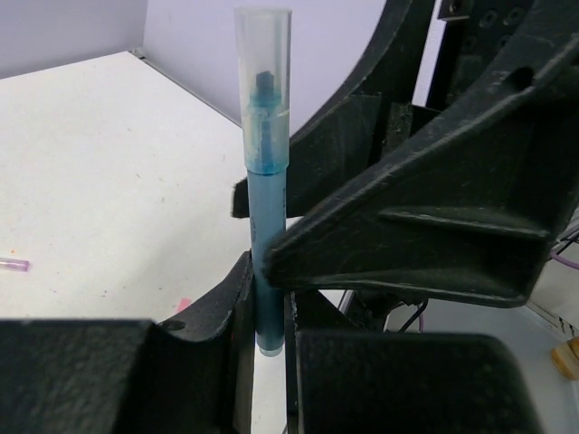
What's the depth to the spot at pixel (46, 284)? Roughly 0.425 meters.
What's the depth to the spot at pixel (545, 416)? Roughly 0.631 meters.
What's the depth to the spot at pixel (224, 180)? Roughly 0.678 meters.
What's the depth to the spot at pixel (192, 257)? Roughly 0.537 meters.
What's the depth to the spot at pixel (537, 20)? Roughly 0.087 meters.
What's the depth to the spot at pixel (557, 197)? Roughly 0.096 meters.
